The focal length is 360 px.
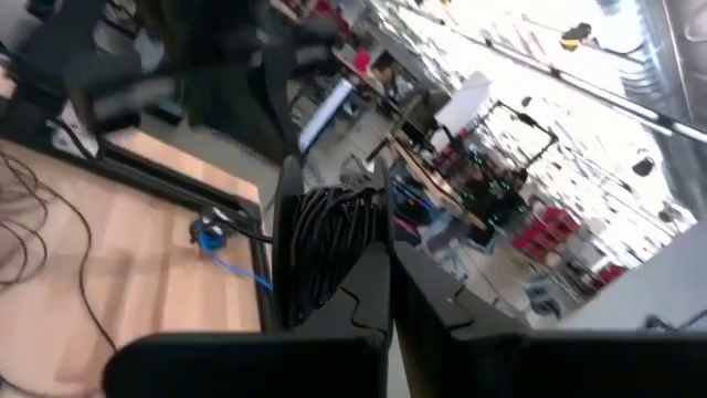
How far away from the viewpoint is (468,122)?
12.320 feet

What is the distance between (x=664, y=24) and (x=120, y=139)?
3.710m

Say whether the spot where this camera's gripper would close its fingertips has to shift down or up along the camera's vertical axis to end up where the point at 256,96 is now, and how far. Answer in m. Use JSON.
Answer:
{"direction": "up", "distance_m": 0.086}

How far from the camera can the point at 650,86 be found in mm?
3145

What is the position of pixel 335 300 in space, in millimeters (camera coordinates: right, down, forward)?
(-3, 20, 67)

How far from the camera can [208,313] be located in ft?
1.584

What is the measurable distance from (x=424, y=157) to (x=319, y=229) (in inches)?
140.78

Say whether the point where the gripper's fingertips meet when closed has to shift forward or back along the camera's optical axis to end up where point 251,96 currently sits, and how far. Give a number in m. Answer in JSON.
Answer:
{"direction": "forward", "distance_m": 0.132}

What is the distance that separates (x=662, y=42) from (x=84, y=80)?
3875mm

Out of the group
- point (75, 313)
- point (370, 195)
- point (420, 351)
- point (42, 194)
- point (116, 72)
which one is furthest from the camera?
point (42, 194)

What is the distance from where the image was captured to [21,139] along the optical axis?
48.2cm

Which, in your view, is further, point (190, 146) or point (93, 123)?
point (190, 146)

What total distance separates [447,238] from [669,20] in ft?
7.928

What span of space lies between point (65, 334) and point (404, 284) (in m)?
0.416

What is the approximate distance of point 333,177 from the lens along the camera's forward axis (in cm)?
370.8

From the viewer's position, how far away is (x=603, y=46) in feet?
10.660

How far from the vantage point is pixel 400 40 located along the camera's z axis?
15.691ft

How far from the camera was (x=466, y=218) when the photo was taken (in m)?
3.129

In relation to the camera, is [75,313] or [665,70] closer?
[75,313]

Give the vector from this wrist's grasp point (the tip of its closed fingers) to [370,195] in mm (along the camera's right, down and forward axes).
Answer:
(-4, -19, 6)

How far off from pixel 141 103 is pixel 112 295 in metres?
0.305

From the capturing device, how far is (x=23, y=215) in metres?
0.410

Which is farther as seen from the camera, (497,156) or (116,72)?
(497,156)

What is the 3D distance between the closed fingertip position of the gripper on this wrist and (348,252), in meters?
0.013

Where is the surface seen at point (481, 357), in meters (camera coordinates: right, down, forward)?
(0.017, 0.021, 0.046)

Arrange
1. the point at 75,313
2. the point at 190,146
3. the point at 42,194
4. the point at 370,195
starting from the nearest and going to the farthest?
1. the point at 370,195
2. the point at 75,313
3. the point at 42,194
4. the point at 190,146

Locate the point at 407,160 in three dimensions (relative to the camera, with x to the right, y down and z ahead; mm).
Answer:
(514, -328, 3319)
